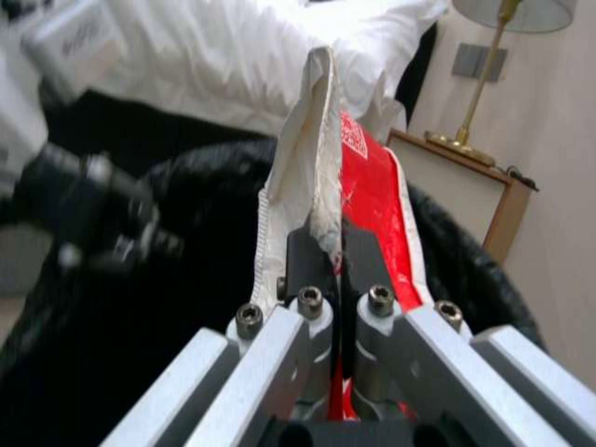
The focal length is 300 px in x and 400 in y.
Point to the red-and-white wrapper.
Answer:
(365, 205)

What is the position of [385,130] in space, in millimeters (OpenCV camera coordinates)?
(328, -267, 1132)

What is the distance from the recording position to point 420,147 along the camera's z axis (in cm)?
96.3

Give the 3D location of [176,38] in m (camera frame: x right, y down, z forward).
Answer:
(-0.219, -0.253, 0.542)

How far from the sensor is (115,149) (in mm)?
584

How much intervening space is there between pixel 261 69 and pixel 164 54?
8.68 inches

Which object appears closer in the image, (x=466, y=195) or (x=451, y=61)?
(x=466, y=195)

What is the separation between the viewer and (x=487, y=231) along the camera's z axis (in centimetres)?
84.0

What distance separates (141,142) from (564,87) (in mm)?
1279

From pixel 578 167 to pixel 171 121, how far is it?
1211 mm

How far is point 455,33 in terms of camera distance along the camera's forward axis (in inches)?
48.12

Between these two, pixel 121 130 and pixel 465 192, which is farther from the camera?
pixel 465 192

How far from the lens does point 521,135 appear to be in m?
1.07

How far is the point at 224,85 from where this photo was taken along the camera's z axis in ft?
2.08

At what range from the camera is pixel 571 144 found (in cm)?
97.7

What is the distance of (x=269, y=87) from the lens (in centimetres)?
71.4

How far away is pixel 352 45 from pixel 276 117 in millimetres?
284

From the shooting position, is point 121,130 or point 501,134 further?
point 501,134
